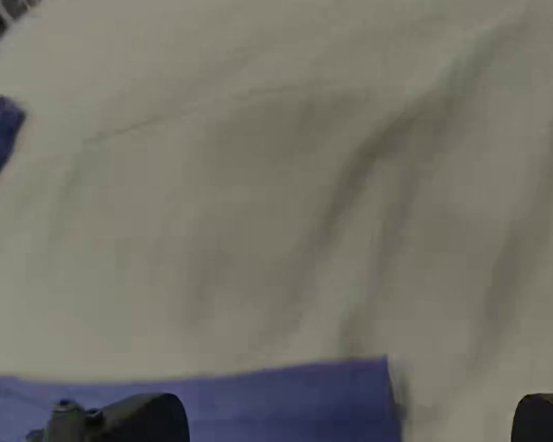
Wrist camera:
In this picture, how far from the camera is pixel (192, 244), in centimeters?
14.3cm
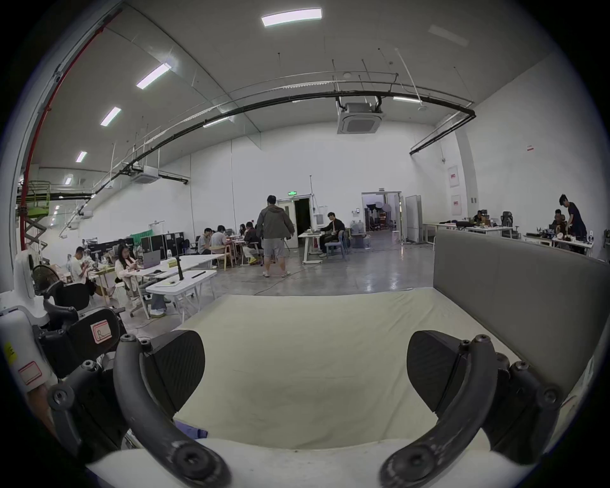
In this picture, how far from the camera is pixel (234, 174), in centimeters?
733.4cm
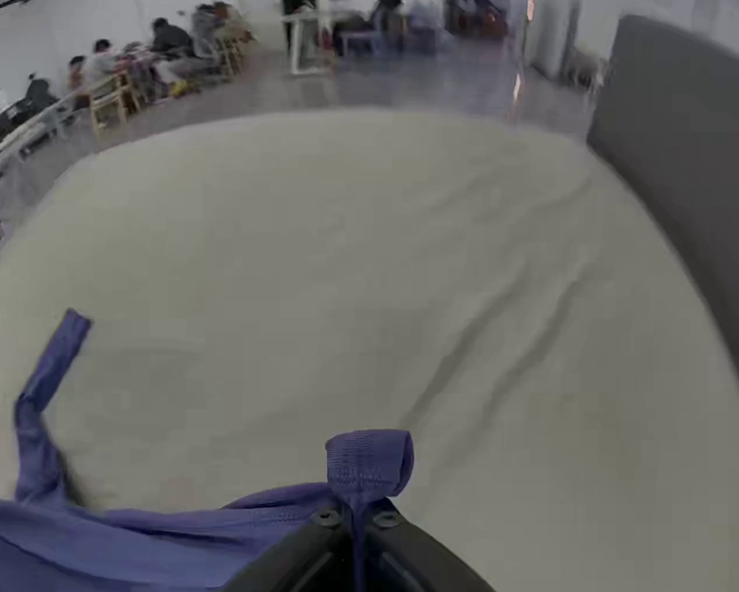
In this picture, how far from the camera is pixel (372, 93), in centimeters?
287.4cm
